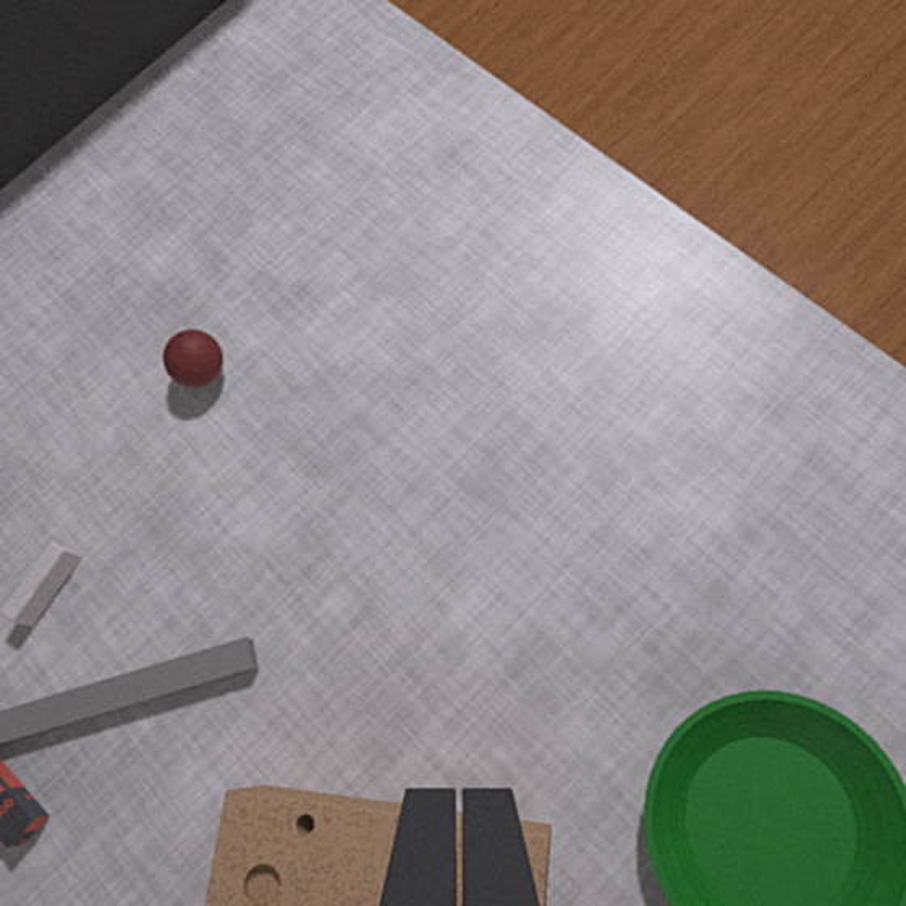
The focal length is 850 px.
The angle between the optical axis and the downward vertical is 20 degrees.
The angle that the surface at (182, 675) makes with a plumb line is 90 degrees.
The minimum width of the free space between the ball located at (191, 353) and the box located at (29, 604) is 5.1 inches.
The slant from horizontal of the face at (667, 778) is 51 degrees.
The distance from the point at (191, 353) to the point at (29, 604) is 7.5 inches.
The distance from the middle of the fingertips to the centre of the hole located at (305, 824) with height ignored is 4.8 inches.
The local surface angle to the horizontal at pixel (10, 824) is 1 degree.
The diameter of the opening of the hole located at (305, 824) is 0.4 inches.
